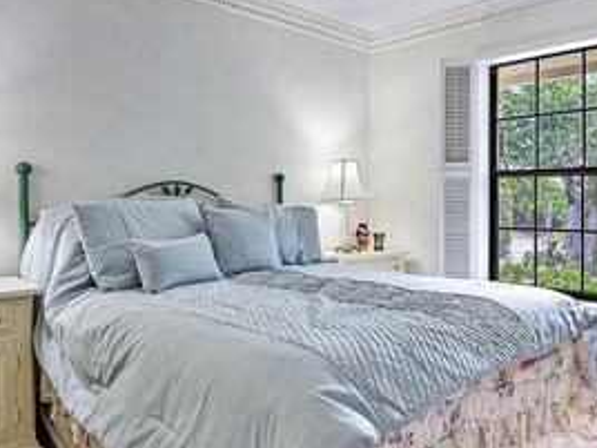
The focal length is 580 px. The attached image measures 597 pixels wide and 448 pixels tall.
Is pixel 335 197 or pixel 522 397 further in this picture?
pixel 335 197

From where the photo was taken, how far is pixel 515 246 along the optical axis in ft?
13.2

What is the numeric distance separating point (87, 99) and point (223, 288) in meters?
1.48

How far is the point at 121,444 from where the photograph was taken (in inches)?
76.6

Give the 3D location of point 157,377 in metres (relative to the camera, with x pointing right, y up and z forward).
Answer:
(-0.41, -0.47, 1.86)

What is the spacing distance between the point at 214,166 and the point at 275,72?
0.85 m

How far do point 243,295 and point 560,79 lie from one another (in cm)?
272

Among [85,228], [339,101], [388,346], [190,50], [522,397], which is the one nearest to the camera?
[388,346]

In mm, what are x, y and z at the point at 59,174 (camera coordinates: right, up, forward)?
(-1230, 262, 3270)

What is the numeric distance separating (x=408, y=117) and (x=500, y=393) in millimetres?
2893

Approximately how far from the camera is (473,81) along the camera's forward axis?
4.03m

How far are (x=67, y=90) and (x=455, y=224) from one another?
2594 millimetres

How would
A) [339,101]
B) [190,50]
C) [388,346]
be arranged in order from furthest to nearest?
1. [339,101]
2. [190,50]
3. [388,346]

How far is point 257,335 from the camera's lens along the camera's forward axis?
1.75 m

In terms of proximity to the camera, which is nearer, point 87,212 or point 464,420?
point 464,420

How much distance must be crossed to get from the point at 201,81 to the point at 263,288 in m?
1.79

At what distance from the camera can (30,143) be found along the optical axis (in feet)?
10.4

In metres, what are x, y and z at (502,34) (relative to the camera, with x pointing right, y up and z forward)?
(1.44, 1.32, 3.89)

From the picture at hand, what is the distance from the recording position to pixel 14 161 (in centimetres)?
313

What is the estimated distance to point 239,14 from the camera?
3.98 meters

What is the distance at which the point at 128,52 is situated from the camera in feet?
11.5

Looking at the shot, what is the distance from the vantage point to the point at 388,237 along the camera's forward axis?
15.3 feet

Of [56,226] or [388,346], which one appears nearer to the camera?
[388,346]
